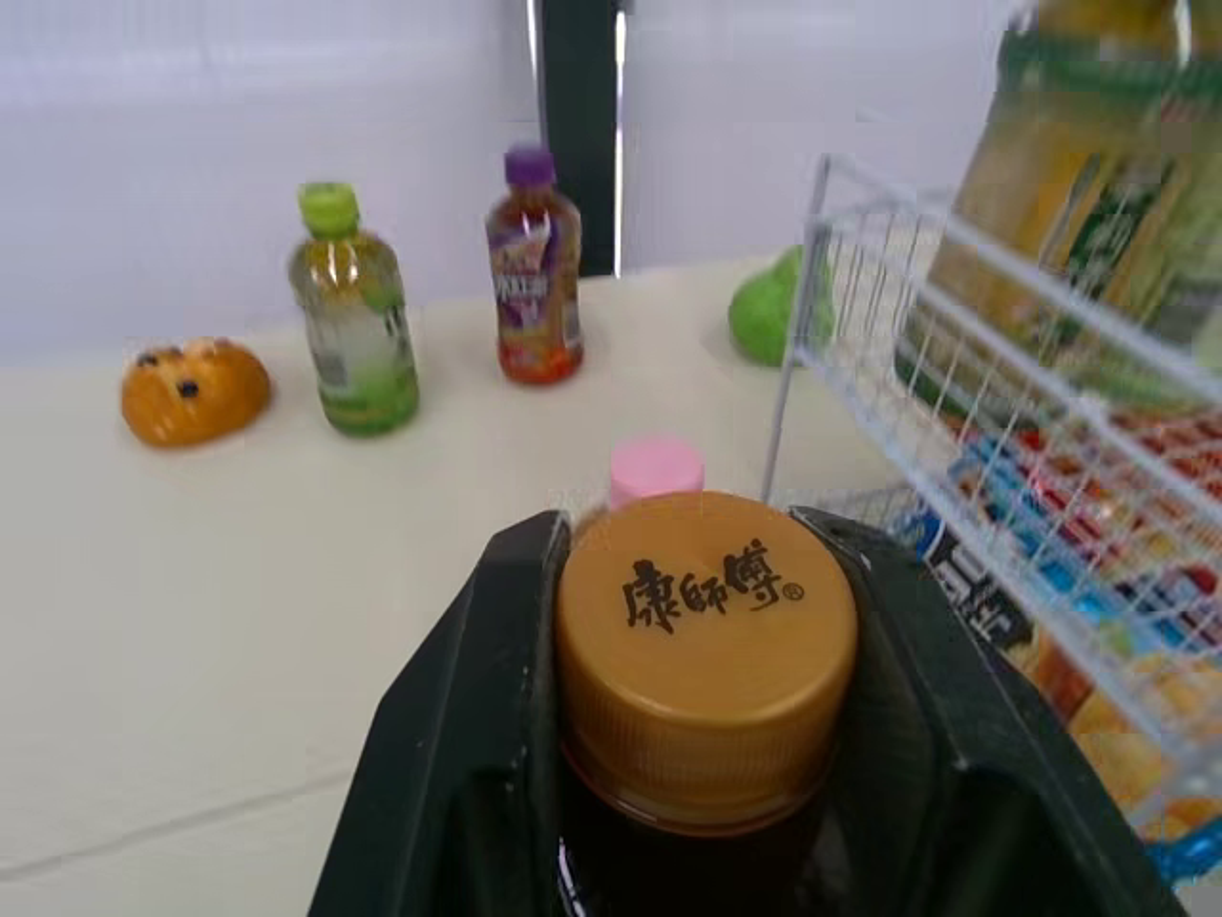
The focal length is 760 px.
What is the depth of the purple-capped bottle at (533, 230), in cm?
50.0
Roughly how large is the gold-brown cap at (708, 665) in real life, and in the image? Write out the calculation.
Physical size: about 3.5 cm
Edge pixels: (708, 491), (708, 835)
Size in pixels = 835 - 491 = 344 px
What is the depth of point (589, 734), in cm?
7.0
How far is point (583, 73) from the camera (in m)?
0.67
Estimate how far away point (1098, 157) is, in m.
0.19
